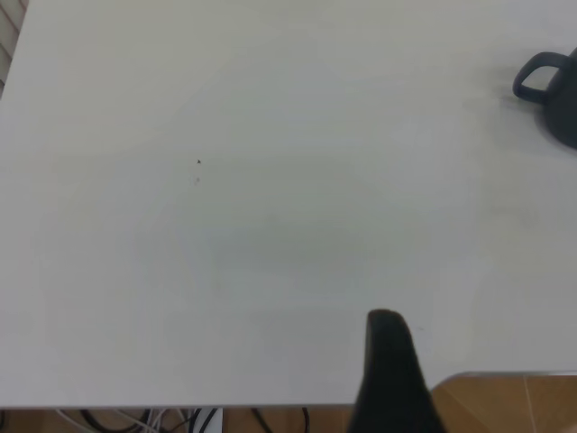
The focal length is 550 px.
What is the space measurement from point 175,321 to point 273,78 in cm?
27.9

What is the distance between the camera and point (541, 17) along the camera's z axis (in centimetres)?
62.2

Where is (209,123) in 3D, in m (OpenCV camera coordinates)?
(-0.088, -0.104, 0.572)

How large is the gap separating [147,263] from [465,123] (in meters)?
0.343

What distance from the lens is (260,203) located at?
53.0 centimetres

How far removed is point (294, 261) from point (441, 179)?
0.544 feet

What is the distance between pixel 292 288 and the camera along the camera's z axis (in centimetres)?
49.3

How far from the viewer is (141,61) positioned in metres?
0.608

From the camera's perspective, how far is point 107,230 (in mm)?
522

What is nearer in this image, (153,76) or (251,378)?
(251,378)

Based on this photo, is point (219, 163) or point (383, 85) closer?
point (219, 163)

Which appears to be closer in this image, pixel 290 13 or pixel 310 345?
pixel 310 345

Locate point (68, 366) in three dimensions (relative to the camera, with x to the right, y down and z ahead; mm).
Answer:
(-190, 121, 469)

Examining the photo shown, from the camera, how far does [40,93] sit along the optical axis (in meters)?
0.592

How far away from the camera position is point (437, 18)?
625 mm

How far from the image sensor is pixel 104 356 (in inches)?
18.58

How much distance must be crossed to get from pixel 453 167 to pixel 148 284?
1.018 ft
